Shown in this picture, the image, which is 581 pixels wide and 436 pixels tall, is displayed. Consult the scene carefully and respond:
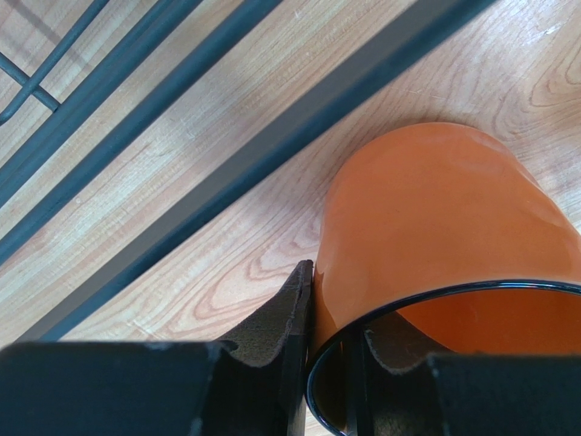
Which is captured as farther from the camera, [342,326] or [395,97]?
[395,97]

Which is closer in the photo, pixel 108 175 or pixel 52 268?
pixel 108 175

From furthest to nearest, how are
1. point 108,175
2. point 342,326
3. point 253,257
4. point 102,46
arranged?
point 253,257, point 108,175, point 102,46, point 342,326

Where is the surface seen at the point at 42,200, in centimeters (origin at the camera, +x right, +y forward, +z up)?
(-10.5, 17.7, 0.7)

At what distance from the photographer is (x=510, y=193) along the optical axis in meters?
0.10

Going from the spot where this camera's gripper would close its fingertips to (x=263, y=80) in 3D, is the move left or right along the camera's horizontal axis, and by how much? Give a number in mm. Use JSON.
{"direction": "left", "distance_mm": 24}

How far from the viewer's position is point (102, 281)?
20.5 cm

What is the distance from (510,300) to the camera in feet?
0.44

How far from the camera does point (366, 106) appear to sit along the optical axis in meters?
0.14

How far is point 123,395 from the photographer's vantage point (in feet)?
0.11

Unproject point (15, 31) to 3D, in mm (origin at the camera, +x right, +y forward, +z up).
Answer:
(-89, 138, 61)

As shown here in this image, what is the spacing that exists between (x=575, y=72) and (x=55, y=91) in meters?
0.19

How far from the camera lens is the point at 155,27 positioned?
0.13m

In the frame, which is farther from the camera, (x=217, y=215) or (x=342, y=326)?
(x=217, y=215)

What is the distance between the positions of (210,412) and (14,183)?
17.7 cm

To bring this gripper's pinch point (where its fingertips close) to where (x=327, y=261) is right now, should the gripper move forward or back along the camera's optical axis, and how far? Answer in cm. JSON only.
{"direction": "back", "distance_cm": 3.5}

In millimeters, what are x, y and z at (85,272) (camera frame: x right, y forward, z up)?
(-99, 201, -26)

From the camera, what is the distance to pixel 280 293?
0.354 ft

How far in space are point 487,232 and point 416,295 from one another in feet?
0.08

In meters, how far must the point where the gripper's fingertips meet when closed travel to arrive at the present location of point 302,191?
0.04

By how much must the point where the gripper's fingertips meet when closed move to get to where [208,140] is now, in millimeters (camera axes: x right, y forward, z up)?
(-46, 8, 50)

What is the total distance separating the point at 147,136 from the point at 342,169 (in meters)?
0.08

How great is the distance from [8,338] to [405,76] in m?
0.25

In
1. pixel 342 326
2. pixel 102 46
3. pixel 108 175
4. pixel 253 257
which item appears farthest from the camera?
pixel 253 257

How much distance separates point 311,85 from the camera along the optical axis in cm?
14.1

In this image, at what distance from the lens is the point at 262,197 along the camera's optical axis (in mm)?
171

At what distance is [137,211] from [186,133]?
0.05 metres
